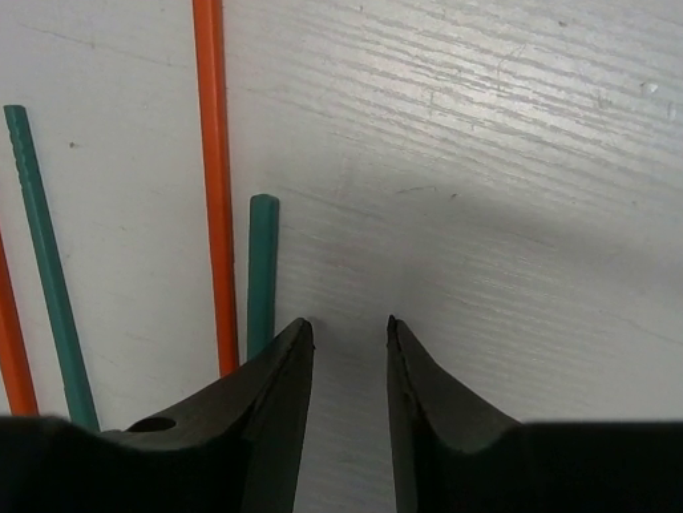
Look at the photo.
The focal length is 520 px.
the spot at pixel x=318, y=417 camera depth	0.158 m
point-to-point distance the spot at pixel x=674, y=91–the spot at pixel x=318, y=417	0.133 m
the spot at pixel x=320, y=384 depth from viewpoint	0.156 m
camera-to-spot at pixel x=233, y=88 distance	0.147 m
camera range to the spot at pixel x=303, y=15	0.141 m
